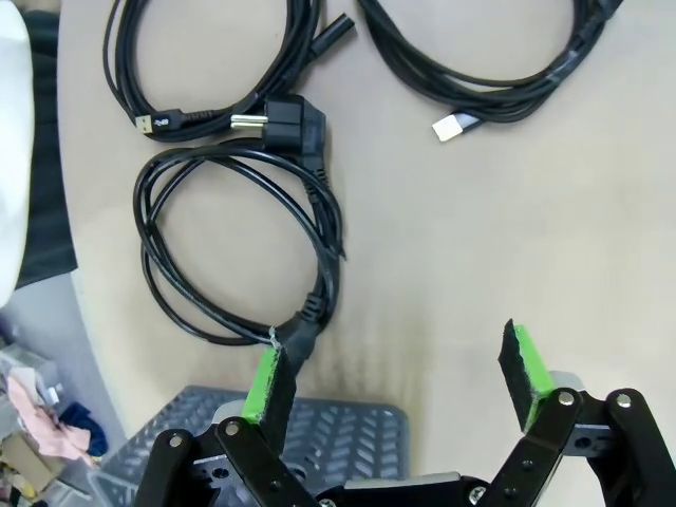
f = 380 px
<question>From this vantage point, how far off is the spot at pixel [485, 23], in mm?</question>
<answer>190 millimeters</answer>
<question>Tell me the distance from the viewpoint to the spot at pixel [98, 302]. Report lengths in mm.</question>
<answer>306 millimeters</answer>
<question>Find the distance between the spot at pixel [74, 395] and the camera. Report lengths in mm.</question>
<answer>1799 millimeters</answer>
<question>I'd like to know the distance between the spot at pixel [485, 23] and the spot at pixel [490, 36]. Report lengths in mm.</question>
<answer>9 millimeters</answer>
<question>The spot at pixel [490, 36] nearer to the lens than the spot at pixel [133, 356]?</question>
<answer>yes</answer>
